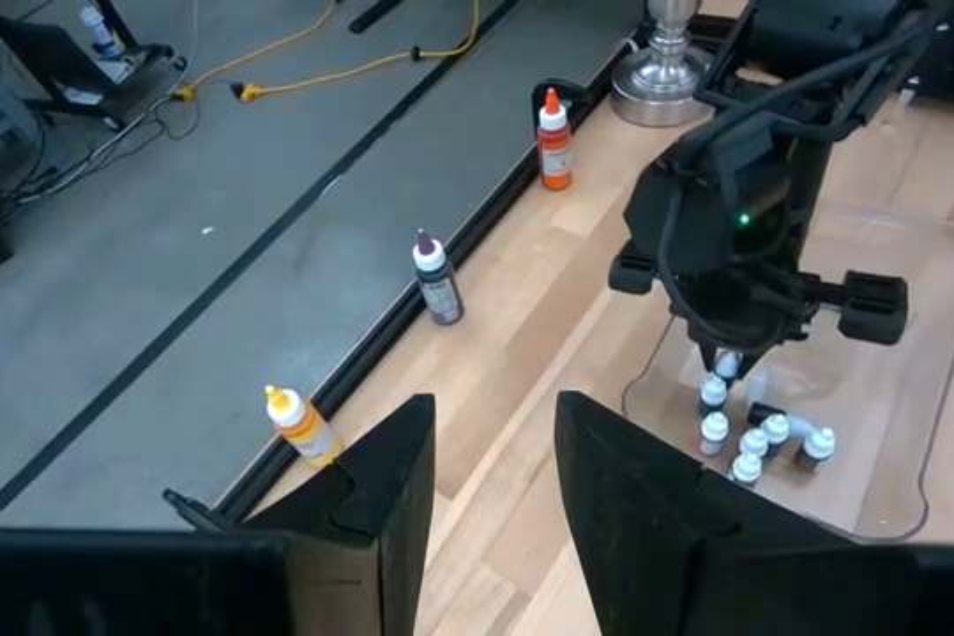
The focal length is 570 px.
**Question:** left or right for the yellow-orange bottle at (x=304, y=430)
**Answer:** Compared with the jaws, the yellow-orange bottle at (x=304, y=430) is off to the left.

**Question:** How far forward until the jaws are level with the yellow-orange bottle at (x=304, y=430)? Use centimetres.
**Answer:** The fingertips would draw level with the yellow-orange bottle at (x=304, y=430) after a forward move of 31.3 centimeters.

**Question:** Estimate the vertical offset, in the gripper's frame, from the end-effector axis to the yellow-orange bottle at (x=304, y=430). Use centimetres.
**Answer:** The up/down move of the end effector in its own frame that lines it up with the yellow-orange bottle at (x=304, y=430) is 18.6 centimeters down.

